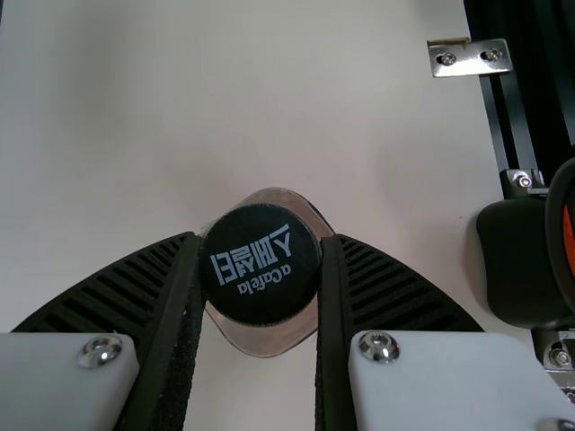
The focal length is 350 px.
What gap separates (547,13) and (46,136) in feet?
1.557

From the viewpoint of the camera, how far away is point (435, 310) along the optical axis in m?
0.085

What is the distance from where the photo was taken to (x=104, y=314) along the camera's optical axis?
0.269 feet

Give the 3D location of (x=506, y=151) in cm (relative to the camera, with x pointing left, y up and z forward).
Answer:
(-18.3, 4.9, 29.1)

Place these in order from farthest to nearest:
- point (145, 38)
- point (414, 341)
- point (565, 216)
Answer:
1. point (145, 38)
2. point (565, 216)
3. point (414, 341)

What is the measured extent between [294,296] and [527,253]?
196mm

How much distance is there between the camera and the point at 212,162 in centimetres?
30.4

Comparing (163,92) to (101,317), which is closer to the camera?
(101,317)

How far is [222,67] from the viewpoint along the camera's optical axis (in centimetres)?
32.5

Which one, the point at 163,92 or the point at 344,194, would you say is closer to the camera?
the point at 344,194

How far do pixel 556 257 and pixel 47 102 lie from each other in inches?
16.58

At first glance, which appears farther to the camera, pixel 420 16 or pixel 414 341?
pixel 420 16

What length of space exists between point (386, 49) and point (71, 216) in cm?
31.8

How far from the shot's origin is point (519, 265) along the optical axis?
23.5 cm

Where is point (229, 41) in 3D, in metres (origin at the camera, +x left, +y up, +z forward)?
(0.055, 0.160, 0.332)

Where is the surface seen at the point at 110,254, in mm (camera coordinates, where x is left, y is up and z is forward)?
(148, -37, 291)

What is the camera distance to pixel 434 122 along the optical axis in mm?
301

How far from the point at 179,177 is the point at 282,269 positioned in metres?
0.218

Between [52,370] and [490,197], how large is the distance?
0.306 m

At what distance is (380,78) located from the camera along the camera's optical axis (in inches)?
12.34

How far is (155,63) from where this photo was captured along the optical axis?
0.331m

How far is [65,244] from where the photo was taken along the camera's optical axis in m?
0.295

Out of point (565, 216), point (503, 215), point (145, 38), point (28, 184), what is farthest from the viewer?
point (145, 38)
